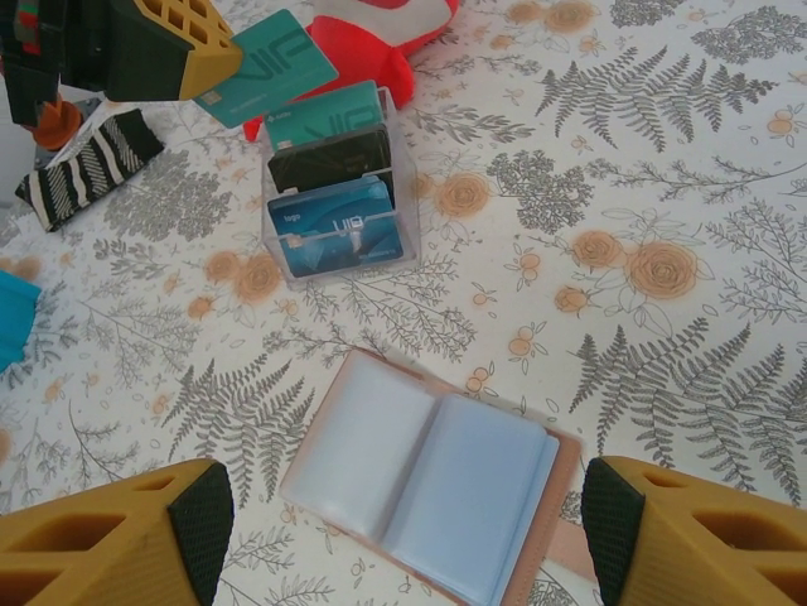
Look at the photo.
the teal credit card near (284, 66) up/down offset (gripper frame)	68 mm up
L/R of the floral table cover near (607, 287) w.r.t. gripper	right
the teal credit card near (284, 66) left/right of gripper	left
